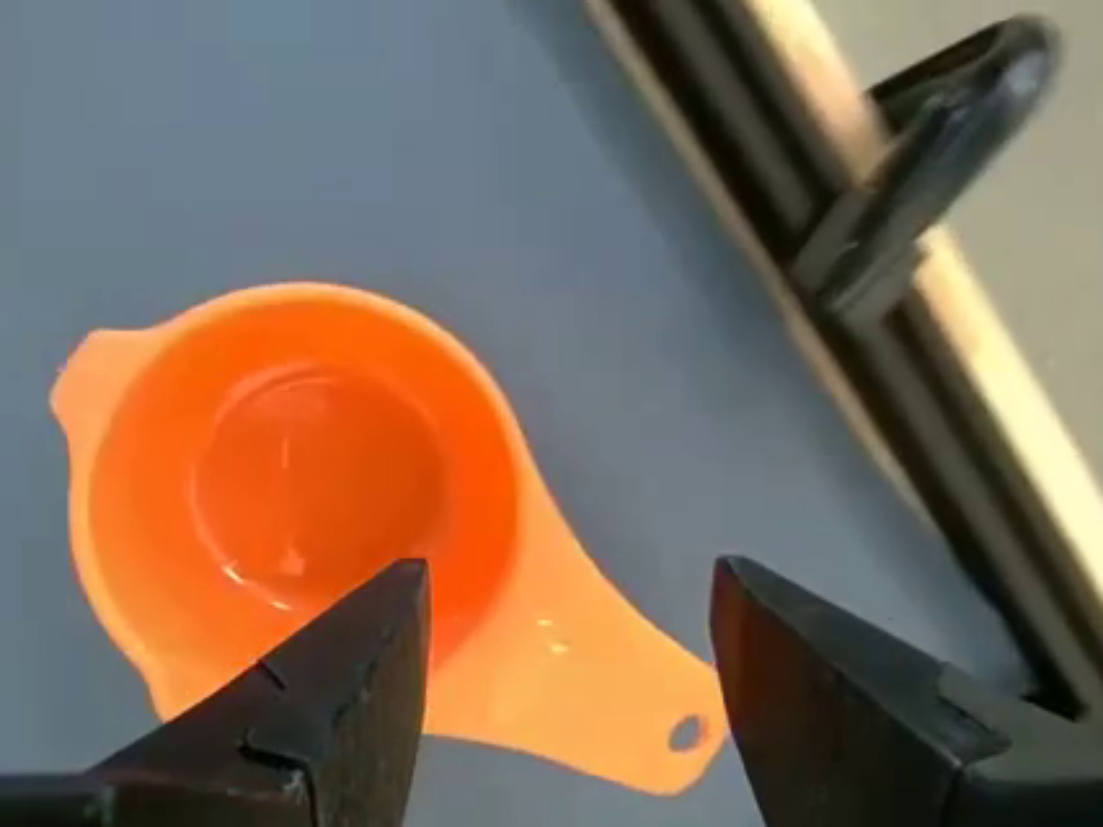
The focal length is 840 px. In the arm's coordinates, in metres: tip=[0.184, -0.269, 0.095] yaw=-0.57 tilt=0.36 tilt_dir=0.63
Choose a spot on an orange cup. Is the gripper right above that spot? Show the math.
Orange cup: at (298, 492)
Spot straight below the gripper: (513, 549)
Gap right in the picture ≈ -0.050 m
Gap up in the picture ≈ 0.011 m
Picture right, in the arm's axes = (cos(yaw), sin(yaw)) = (cos(-0.57), sin(-0.57)) = (0.842, -0.540)
Picture up, in the arm's axes = (-sin(yaw), cos(yaw)) = (0.540, 0.842)
Move = gap right × picture right + gap up × picture up = -0.050 × (0.842, -0.540) + 0.011 × (0.540, 0.842) = (-0.036, 0.036) m
New position = tip + move = (0.184, -0.269) + (-0.036, 0.036) = (0.148, -0.233) m
Distance to move = √((-0.036)² + 0.036²) = 0.051 m
Lined up (within 0.02 m)? 0.051 ≥ 0.02, so no
